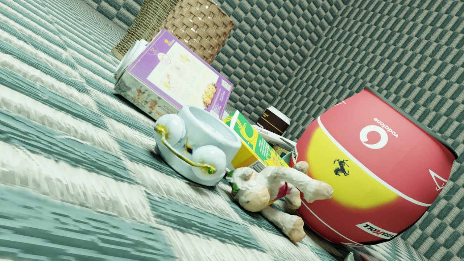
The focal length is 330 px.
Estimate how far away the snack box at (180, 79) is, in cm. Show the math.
Opposite edges: (132, 45), (221, 118)
Actual span ≈ 17.1 cm
Span in pixels = √((221 - 132)² + (118 - 45)²) = 115 px
Depth = focal length × actual span / span in pixels = 330 × 17.1 / 115 = 49.1 cm
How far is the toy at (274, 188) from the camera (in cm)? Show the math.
Opposite edges: (226, 177), (303, 228)
Actual span ≈ 10.4 cm
Span in pixels = √((303 - 226)² + (228 - 177)²) = 92 px
Depth = focal length × actual span / span in pixels = 330 × 10.4 / 92 = 37.3 cm
